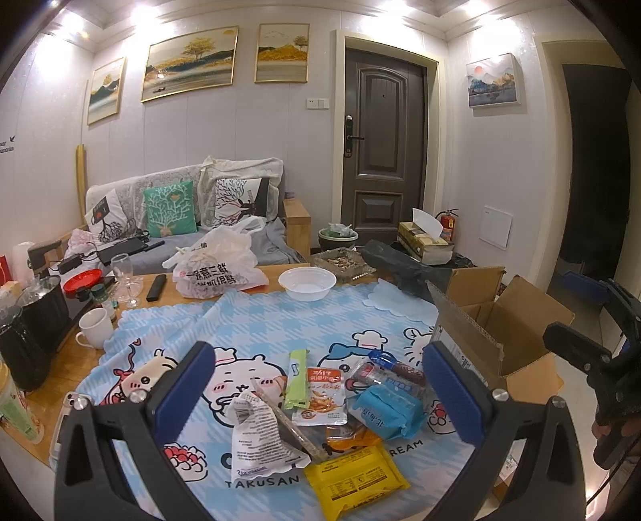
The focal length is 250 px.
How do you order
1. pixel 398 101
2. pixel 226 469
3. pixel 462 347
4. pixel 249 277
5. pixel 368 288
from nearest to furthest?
pixel 226 469
pixel 462 347
pixel 249 277
pixel 368 288
pixel 398 101

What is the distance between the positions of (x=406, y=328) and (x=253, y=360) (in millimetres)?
315

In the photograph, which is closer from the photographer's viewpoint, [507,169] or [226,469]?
[226,469]

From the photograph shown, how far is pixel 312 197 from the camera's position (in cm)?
186.6

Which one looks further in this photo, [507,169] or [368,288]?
[507,169]

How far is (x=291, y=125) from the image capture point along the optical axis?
160.7 cm

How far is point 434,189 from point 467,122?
0.757 m

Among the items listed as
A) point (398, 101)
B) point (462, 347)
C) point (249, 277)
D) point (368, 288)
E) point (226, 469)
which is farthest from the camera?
point (398, 101)

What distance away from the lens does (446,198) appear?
2052 millimetres

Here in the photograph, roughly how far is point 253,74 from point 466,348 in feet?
6.740

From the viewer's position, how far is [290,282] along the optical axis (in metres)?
0.626

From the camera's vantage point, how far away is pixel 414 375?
0.347 meters

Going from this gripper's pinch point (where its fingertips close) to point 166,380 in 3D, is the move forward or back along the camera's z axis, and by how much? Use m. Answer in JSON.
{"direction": "back", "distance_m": 0.060}

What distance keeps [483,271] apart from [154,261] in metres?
1.416

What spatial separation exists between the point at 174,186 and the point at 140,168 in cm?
49.5

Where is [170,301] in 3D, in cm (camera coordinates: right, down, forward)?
(-38.8, 7.7, 55.2)

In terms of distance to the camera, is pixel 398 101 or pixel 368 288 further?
pixel 398 101

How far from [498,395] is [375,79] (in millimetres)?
2479

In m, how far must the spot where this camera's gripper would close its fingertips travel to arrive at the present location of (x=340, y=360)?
0.301

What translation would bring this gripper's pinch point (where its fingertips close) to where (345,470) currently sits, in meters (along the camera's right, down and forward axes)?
(0.029, 0.189, 0.078)

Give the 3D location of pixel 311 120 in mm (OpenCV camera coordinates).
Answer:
(-66, -1155, 1618)

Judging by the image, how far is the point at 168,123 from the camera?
4.501ft

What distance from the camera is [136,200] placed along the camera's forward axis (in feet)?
4.637

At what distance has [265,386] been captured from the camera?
346 mm

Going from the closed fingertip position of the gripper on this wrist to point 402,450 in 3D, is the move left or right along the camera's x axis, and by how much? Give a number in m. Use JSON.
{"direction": "right", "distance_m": 0.106}

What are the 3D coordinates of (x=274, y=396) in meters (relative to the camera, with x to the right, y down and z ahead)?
(-0.068, 0.187, 0.328)

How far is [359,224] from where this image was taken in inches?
89.16
